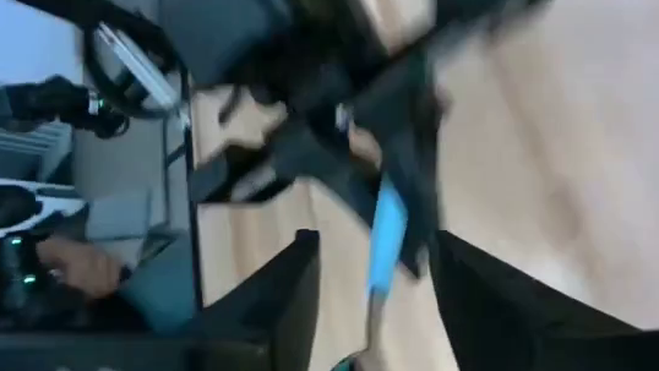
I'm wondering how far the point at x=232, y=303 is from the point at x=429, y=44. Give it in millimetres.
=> approx. 130 millimetres
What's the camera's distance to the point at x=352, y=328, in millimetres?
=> approx. 310 millimetres
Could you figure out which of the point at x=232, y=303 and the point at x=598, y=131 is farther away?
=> the point at x=598, y=131
